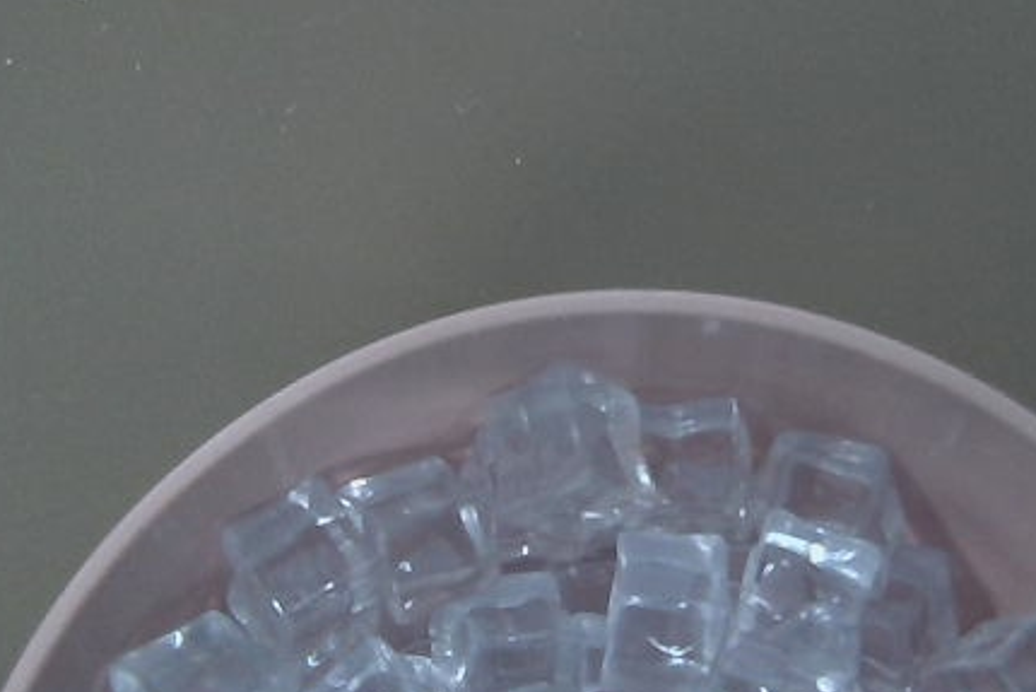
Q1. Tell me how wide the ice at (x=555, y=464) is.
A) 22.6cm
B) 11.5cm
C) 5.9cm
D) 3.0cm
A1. D

